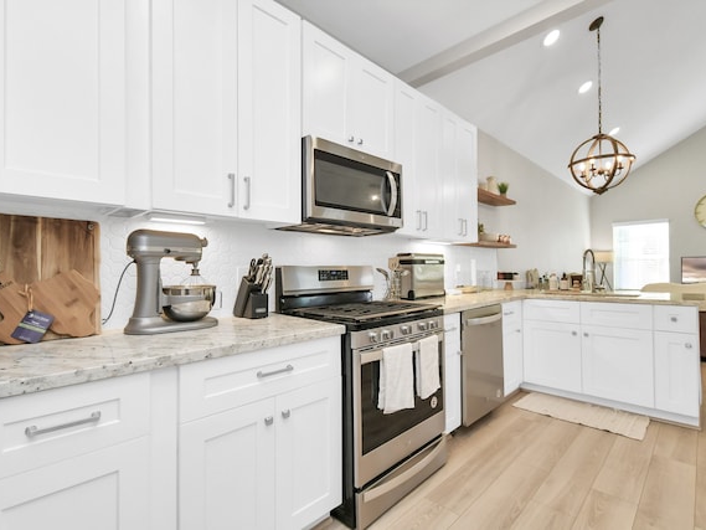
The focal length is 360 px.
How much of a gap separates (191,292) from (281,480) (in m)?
0.84

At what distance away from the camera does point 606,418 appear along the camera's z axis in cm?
276

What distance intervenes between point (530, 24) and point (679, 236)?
22.9 ft

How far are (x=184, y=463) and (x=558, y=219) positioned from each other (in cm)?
664

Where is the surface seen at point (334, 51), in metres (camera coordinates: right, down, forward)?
(-0.10, -1.22, 2.04)

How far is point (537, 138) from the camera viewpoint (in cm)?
469

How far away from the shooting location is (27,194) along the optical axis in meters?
1.15

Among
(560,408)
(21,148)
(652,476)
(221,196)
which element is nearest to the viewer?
(21,148)

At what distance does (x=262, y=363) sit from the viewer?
1.36 m

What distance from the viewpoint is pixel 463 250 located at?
3.74m

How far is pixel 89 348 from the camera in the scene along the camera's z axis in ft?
3.98

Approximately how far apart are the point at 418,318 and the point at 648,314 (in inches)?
81.6

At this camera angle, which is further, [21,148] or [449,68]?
[449,68]

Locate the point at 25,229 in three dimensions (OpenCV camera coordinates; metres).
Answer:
(-1.22, -0.13, 1.35)

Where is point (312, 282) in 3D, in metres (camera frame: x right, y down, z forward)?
(-0.25, 0.11, 2.19)

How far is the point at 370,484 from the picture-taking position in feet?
5.50

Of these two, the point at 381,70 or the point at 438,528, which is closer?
the point at 438,528

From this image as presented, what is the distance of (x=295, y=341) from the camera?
145 cm

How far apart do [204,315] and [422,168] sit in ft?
6.16

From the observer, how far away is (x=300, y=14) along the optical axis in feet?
7.62

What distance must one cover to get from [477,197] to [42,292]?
3.26m

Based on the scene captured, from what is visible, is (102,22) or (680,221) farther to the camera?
(680,221)

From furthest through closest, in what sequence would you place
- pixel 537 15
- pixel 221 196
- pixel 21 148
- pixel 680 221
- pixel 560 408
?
1. pixel 680 221
2. pixel 560 408
3. pixel 537 15
4. pixel 221 196
5. pixel 21 148
